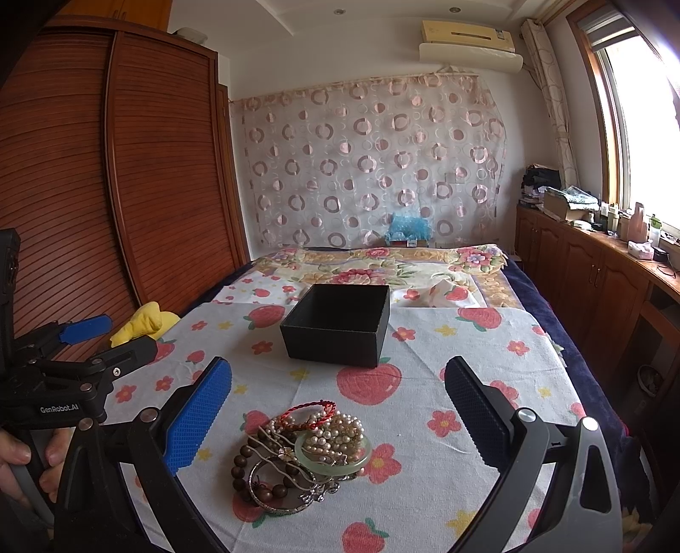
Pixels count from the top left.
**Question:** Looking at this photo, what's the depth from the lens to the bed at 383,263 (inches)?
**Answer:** 54.3 in.

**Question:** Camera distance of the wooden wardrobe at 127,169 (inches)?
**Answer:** 26.5 in.

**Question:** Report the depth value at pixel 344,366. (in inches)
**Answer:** 13.2 in.

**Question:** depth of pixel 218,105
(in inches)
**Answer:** 43.6 in.

